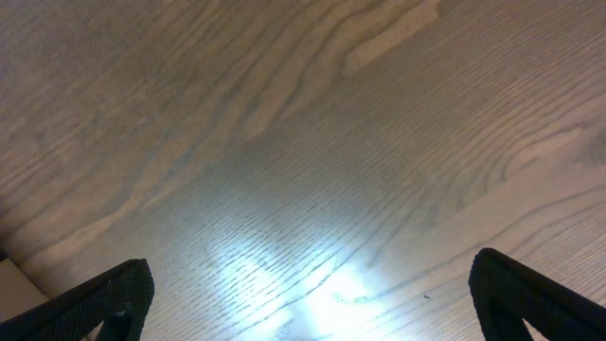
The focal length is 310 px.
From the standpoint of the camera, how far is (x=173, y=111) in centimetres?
27.0

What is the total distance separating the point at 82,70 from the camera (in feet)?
0.837

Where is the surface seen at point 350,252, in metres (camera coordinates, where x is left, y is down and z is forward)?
(-0.052, 0.086, 0.318)

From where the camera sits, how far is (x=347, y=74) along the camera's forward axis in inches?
11.01

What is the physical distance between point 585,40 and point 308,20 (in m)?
0.274

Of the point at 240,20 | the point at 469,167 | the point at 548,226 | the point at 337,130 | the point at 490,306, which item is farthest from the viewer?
the point at 548,226

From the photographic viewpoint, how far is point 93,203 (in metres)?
0.278

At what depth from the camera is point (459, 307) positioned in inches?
13.72

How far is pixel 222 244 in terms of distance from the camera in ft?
0.984

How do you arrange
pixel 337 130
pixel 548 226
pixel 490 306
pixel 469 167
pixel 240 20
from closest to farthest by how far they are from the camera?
1. pixel 490 306
2. pixel 240 20
3. pixel 337 130
4. pixel 469 167
5. pixel 548 226

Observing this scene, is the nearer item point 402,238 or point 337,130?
point 337,130

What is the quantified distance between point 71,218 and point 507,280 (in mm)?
331

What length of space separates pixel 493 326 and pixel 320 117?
22.6 centimetres

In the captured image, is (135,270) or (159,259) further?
(159,259)

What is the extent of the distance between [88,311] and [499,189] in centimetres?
36.3

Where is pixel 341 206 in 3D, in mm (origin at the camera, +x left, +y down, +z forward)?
(-41, 38, 306)

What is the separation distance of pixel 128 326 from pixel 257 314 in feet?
0.858

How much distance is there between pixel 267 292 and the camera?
316mm

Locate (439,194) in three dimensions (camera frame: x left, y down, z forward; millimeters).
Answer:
(-144, 26, 316)

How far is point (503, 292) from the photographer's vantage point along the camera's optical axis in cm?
7.6

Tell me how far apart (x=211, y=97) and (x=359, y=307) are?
0.868 feet

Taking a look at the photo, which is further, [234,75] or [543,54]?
[543,54]

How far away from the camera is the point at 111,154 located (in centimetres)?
27.1
